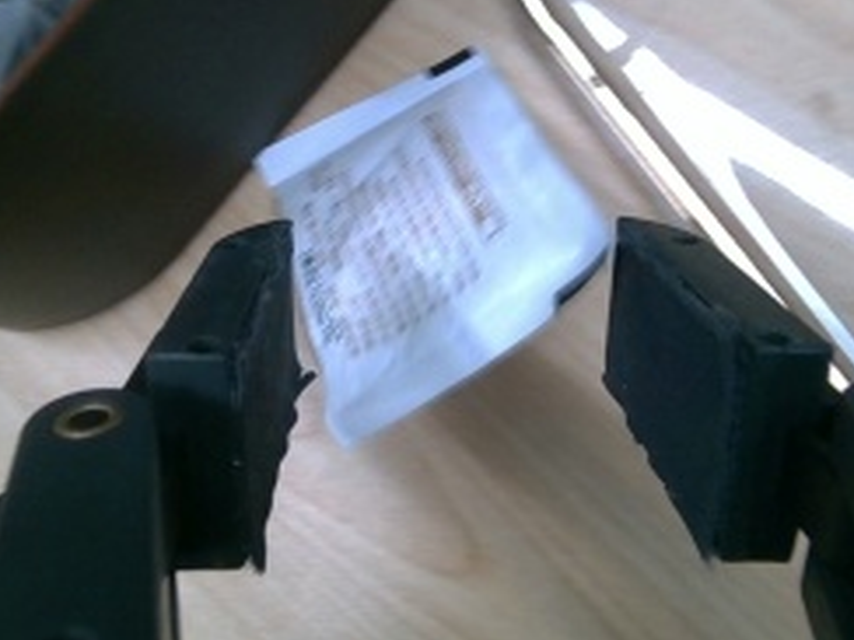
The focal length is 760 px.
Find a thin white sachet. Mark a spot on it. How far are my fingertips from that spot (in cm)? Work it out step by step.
Where the fingertips would meet: pixel (450, 282), depth ≈ 11.2 cm
Thin white sachet: pixel (449, 232), depth ≈ 13.2 cm
Ahead = object depth - fingertip depth = 13.2 - 11.2 = 2.0 cm
Right of the fingertips ≈ 0.2 cm
Down from the fingertips ≈ -0.7 cm
Total distance = √(ahead² + right² + down²) = √(2.0² + 0.2² + (-0.7)²) = 2.1 cm
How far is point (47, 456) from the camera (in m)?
0.061
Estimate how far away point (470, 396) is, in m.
0.137
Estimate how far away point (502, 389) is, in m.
0.136
